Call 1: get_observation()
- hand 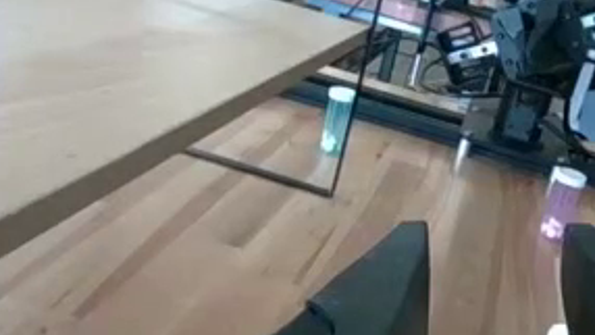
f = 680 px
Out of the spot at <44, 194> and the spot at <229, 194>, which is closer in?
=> the spot at <44, 194>
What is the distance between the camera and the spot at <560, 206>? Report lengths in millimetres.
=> 561 mm
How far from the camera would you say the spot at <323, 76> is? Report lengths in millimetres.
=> 842 mm
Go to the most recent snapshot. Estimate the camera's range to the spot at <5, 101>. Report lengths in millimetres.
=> 255 mm
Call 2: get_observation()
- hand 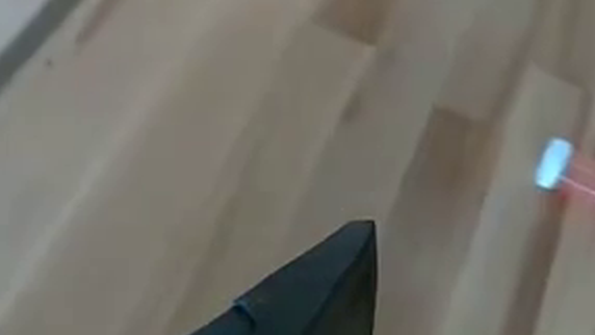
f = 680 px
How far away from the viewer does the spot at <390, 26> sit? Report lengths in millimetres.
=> 388 mm
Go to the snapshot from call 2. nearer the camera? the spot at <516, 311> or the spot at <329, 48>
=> the spot at <516, 311>
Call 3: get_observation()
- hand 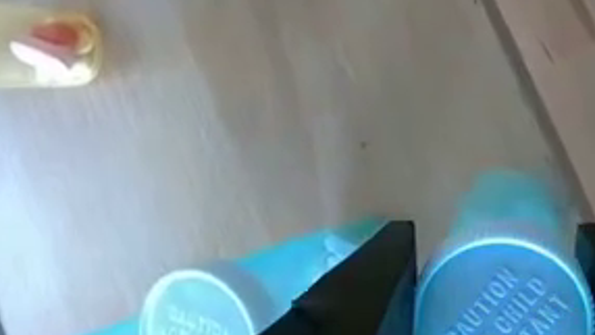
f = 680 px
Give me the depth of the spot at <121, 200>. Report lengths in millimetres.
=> 219 mm
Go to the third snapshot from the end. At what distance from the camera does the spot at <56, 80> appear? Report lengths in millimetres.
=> 284 mm
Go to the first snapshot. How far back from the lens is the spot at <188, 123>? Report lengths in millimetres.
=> 271 mm
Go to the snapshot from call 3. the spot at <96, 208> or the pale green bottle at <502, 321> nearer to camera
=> the pale green bottle at <502, 321>
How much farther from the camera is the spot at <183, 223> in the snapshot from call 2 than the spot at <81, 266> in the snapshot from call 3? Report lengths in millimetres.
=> 103 mm
